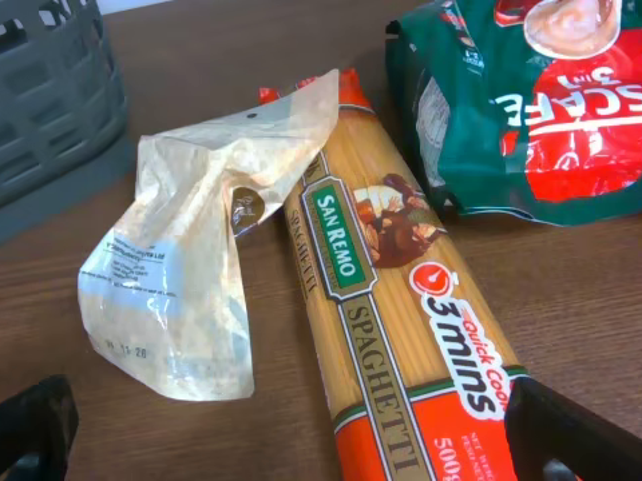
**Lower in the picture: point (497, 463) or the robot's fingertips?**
point (497, 463)

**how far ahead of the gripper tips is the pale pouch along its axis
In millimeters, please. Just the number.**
150

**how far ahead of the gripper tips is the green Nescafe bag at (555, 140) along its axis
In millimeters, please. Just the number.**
160

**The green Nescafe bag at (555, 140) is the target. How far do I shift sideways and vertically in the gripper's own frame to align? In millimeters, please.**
right by 140, up by 24

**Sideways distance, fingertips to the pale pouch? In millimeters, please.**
left by 37

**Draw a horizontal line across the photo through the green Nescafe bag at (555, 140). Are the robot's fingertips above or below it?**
below

